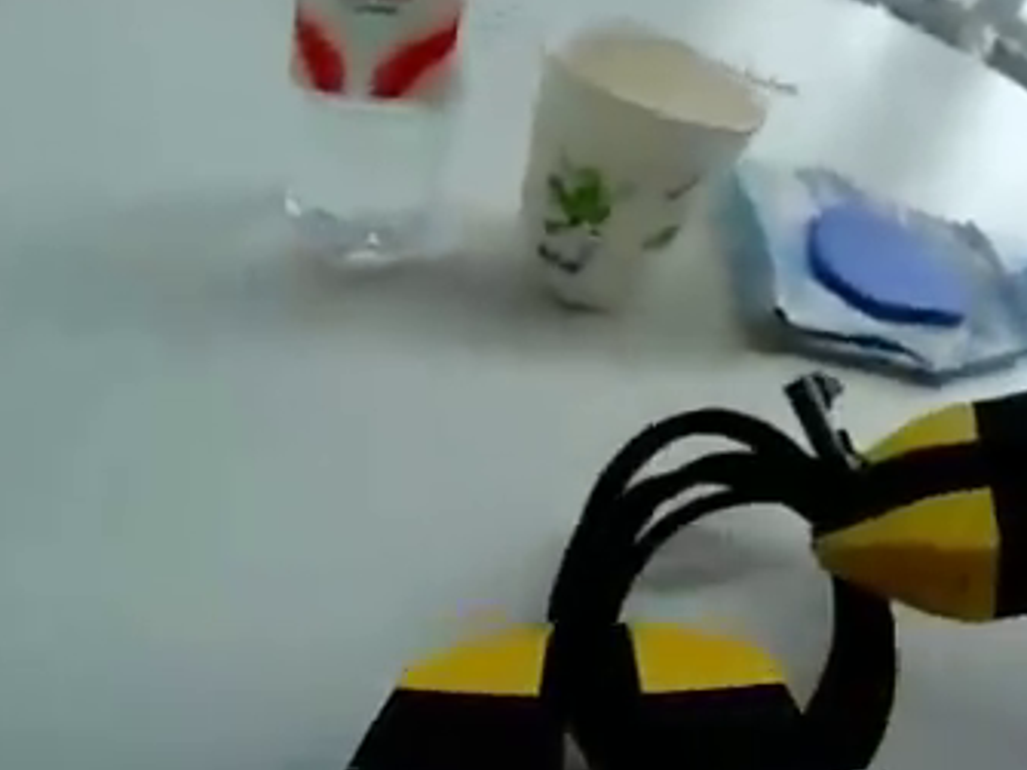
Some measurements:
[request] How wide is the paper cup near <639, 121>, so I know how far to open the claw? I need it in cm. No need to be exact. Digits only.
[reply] 6
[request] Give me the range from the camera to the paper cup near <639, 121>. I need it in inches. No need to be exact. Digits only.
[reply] 7
